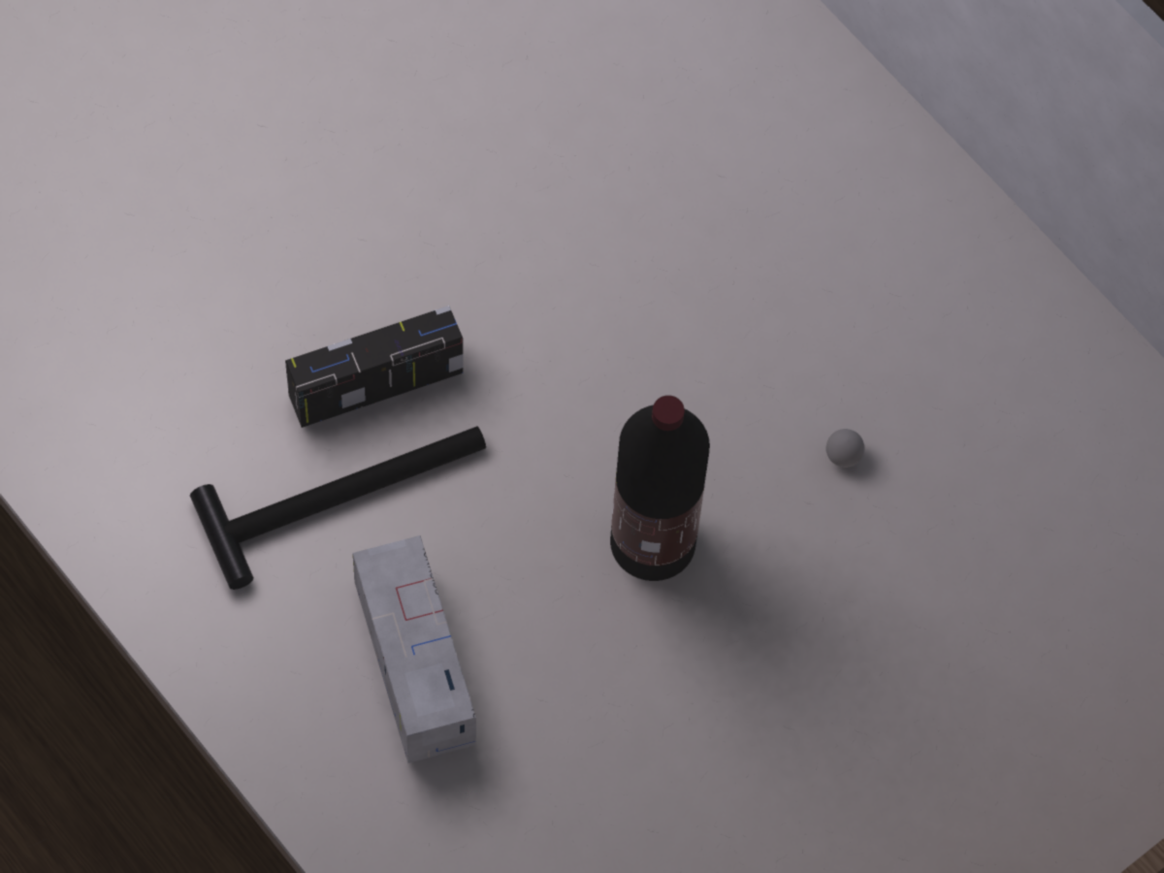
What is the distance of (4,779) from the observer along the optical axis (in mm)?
4505

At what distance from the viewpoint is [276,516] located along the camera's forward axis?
12.158ft

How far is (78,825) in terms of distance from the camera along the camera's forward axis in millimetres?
4482

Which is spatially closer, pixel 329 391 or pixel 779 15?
pixel 329 391

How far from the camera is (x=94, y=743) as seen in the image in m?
4.528

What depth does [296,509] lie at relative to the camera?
3710 millimetres

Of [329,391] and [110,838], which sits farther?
[110,838]

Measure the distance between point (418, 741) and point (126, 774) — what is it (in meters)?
1.026

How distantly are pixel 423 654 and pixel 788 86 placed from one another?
0.799 m

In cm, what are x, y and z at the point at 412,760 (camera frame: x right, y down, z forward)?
(-16.8, 32.1, 361.9)

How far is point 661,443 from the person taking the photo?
3.474 metres

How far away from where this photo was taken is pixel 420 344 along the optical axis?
372.7 centimetres

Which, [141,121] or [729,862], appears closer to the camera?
[729,862]

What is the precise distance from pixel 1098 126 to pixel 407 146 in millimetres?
752

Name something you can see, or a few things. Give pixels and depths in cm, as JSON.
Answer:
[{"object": "box", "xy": [414, 649], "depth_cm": 359.2}]

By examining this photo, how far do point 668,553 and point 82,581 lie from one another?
1.947 ft

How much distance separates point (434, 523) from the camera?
3.734 m

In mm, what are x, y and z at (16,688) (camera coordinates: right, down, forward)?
(-706, 314, 4556)
